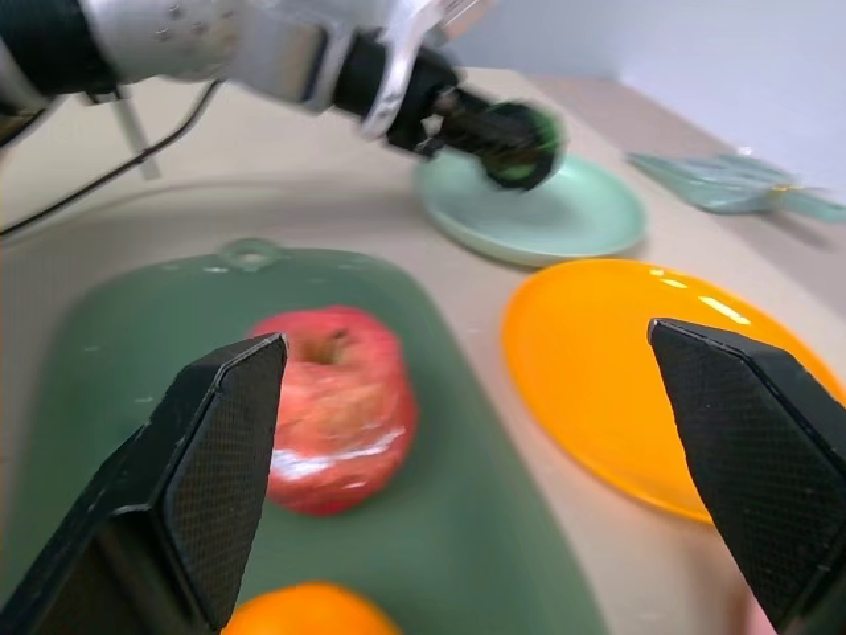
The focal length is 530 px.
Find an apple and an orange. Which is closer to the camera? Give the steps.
Apple: pixel (348, 409), depth: about 18.6 cm
Orange: pixel (312, 607), depth: about 14.3 cm
Compare the depths: 14.3 < 18.6
Answer: orange
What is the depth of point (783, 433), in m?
0.065
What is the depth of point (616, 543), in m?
0.226
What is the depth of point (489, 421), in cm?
26.7
